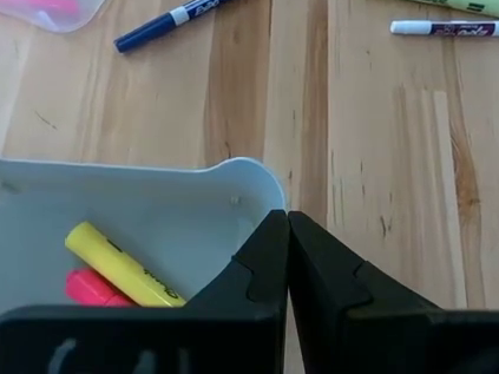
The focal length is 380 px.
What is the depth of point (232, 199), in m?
0.240
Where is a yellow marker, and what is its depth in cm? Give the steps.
Position in the image: (87, 243)
Opposite edges: (114, 285), (133, 260)
Span in pixels = √((133 - 114)² + (285 - 260)²) = 31 px
Actual span ≈ 1.7 cm
Distance = focal length · actual span / span in pixels = 380 · 1.7 / 31 = 20.8 cm
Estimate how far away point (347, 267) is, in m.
0.072
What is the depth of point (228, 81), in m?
0.278
